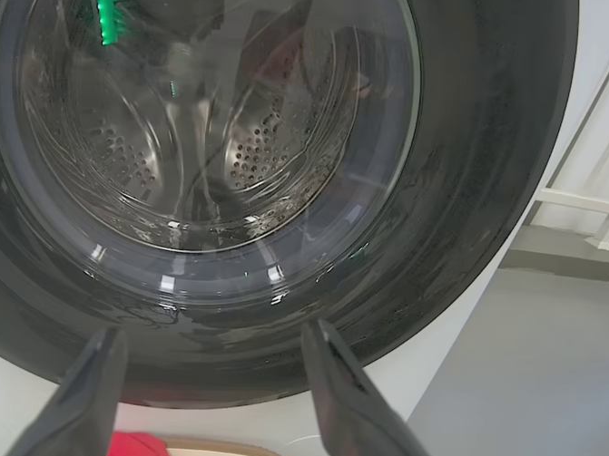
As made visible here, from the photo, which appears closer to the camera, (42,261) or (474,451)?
(42,261)

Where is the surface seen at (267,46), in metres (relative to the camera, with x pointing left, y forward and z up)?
(0.026, 0.301, 0.121)

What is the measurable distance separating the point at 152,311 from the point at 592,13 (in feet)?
1.26

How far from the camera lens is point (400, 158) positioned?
339 millimetres

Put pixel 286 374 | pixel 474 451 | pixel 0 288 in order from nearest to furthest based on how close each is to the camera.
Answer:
pixel 0 288, pixel 286 374, pixel 474 451

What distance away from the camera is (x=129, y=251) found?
336mm

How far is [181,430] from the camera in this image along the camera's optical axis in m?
0.42

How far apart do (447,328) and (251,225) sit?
0.735 ft

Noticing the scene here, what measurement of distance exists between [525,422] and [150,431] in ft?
2.21

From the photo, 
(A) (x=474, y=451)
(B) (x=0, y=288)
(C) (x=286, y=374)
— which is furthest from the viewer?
(A) (x=474, y=451)

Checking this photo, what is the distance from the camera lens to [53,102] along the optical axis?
27.2cm

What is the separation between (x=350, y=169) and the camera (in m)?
0.36

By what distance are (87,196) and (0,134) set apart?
0.07m

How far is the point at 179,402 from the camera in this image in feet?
1.17

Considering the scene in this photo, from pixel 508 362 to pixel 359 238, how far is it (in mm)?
750

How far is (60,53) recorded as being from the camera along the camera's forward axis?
0.856 feet

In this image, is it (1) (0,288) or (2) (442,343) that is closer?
(1) (0,288)

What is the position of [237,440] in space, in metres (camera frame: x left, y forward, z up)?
(0.070, 0.449, -0.226)

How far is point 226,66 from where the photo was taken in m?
0.30

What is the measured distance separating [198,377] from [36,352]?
12.8 centimetres

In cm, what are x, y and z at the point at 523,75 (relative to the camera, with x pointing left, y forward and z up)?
(-13.6, 30.9, 9.6)

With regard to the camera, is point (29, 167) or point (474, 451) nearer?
point (29, 167)

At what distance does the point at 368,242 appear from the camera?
36.1 centimetres
